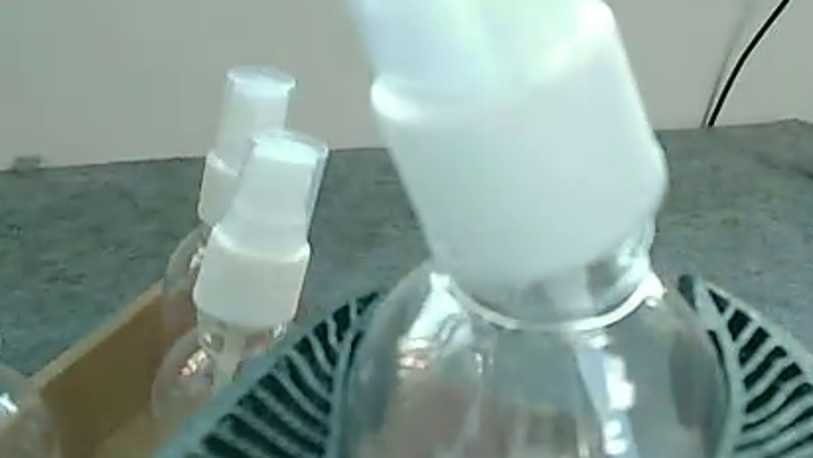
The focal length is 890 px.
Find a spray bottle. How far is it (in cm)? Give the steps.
Location: (255, 261)
Edges: (202, 269), (296, 305)
Apparent size = sqrt((296 - 202)^2 + (305 - 269)^2) = 101 px
Real size ≈ 2.2 cm
Distance = focal length * real size / apparent size = 890 * 2.2 / 101 = 19.4 cm
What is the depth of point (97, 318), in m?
0.34
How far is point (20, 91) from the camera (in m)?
0.41
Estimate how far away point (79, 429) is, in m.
0.28
